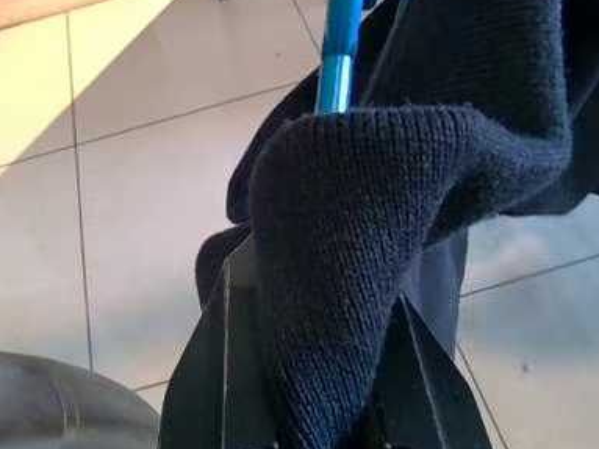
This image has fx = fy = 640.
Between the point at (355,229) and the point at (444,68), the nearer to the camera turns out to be the point at (355,229).
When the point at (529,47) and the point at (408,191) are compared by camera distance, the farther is the point at (529,47).
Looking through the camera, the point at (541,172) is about 82 mm away.
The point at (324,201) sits 66 mm from the camera.
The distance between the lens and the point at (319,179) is 65 mm.
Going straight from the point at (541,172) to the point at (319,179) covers 33 mm.
